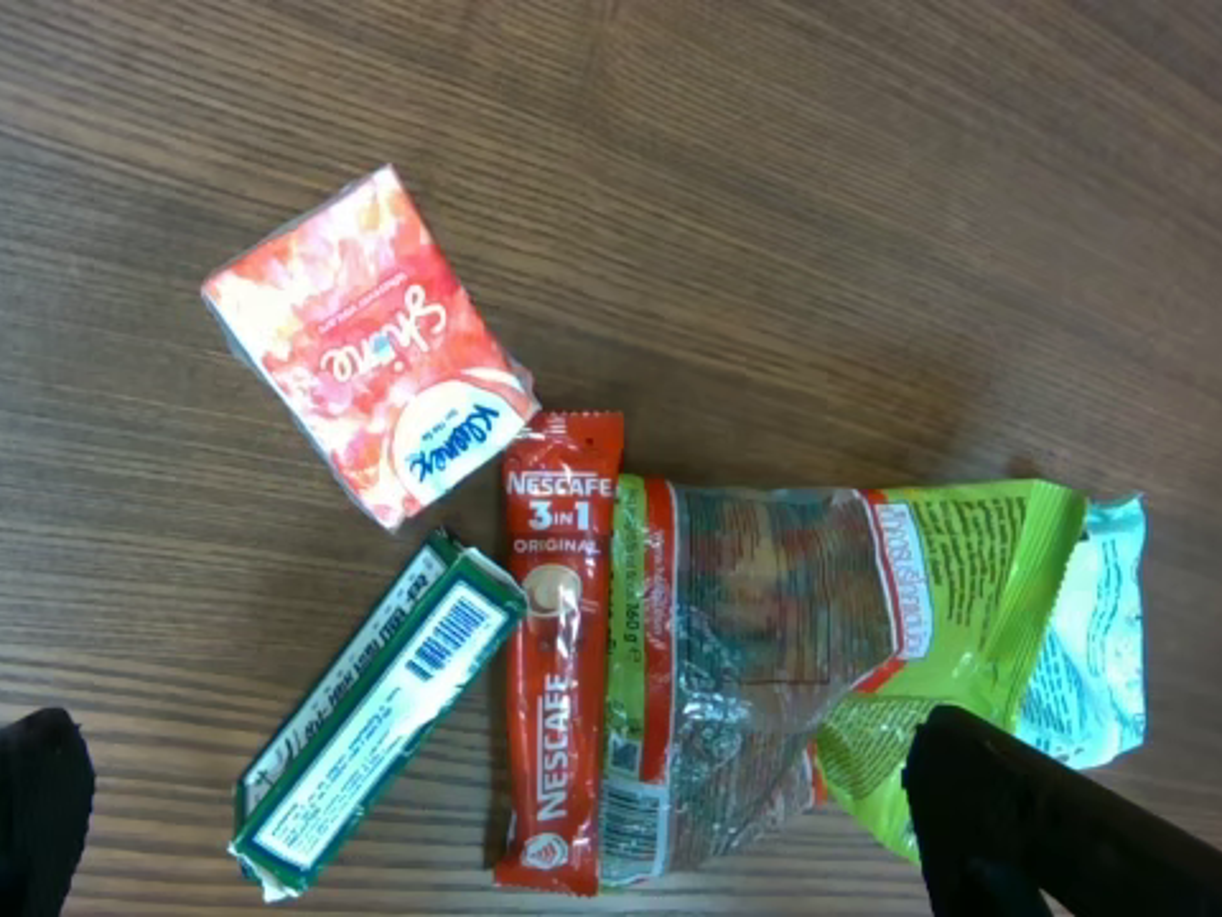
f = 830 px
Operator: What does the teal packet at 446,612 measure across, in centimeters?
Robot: Something like 3.1 cm.
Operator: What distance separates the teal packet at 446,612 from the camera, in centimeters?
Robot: Approximately 20.9 cm.
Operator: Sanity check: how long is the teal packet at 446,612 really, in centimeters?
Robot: Estimated 9.9 cm.
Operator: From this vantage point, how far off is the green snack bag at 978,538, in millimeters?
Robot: Estimated at 259 mm.
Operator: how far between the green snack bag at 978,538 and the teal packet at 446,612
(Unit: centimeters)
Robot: About 17.2 cm apart.
